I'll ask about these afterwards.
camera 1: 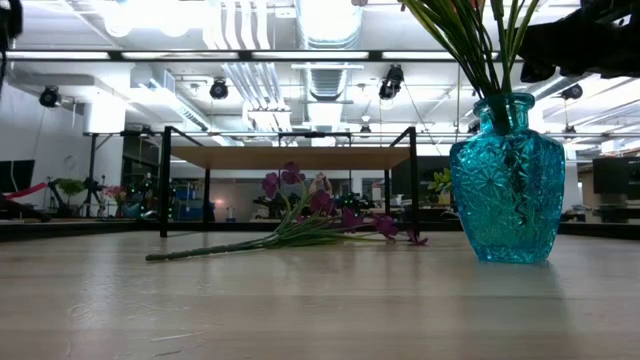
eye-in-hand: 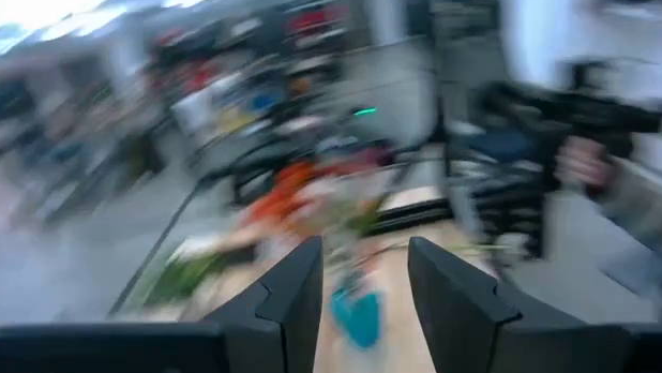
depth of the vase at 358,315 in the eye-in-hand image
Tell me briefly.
Approximately 55.1 centimetres.
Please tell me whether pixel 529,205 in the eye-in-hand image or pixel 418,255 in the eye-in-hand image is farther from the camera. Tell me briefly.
Pixel 529,205 in the eye-in-hand image lies farther out.
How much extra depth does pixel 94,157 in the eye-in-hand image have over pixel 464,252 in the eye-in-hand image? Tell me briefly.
About 292.7 centimetres further away.
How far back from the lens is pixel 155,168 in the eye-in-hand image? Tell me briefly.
Around 376.2 centimetres.
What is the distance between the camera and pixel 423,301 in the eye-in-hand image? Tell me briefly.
9.0 centimetres from the camera.
